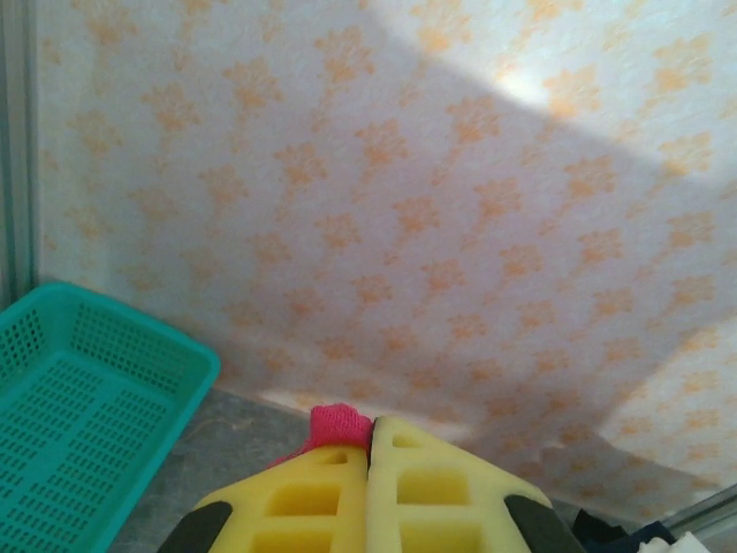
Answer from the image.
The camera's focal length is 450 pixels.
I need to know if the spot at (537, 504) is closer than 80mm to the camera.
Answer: yes
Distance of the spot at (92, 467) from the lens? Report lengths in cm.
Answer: 55.9cm
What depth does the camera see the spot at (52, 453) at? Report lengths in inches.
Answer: 21.7in
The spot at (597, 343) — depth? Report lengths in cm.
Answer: 62.4cm
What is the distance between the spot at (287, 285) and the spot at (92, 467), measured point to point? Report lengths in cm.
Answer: 33.0cm
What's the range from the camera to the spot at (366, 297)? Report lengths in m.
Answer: 0.601m
